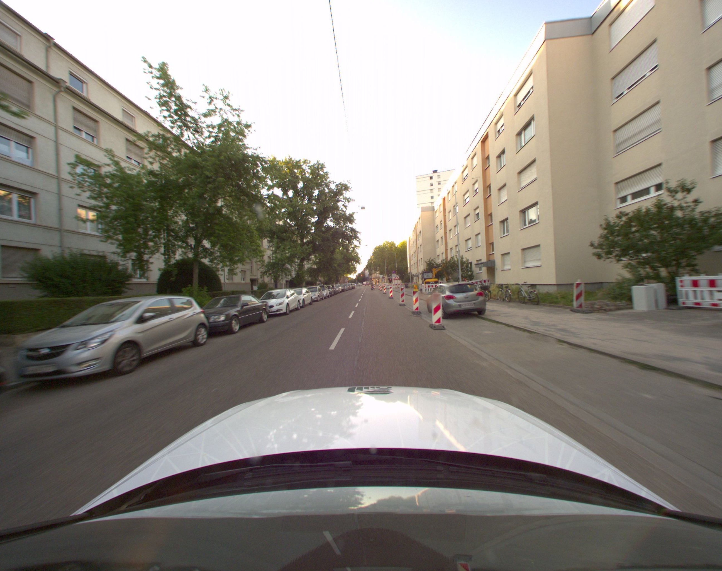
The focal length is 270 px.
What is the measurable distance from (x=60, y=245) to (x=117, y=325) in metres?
17.0

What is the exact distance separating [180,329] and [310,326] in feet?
14.0

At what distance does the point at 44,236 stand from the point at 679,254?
95.5ft

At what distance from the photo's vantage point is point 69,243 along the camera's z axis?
637 inches

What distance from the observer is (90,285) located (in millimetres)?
12524

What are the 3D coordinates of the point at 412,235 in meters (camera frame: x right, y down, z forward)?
(12.96, -13.43, 75.80)

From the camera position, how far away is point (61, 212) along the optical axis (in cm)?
1578

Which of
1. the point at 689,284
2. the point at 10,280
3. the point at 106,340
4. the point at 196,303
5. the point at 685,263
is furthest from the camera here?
the point at 10,280

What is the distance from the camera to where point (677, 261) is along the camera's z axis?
9745 mm

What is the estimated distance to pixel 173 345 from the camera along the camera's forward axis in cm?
647

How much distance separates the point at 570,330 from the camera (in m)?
7.16

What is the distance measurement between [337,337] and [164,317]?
4227mm

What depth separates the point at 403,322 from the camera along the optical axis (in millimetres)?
10502

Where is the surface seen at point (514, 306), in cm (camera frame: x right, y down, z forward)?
(727, 108, 1319)

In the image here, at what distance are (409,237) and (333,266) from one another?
3168cm

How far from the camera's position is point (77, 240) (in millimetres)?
16593

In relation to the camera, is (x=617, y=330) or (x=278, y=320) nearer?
(x=617, y=330)

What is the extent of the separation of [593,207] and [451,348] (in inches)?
616

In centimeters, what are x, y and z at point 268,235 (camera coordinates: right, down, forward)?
(-1241, -614, 3454)

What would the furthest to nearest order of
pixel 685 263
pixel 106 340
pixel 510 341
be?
pixel 685 263 → pixel 510 341 → pixel 106 340

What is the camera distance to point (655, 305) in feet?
31.1

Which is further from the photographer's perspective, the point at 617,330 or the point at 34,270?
the point at 34,270

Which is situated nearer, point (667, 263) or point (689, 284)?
point (689, 284)
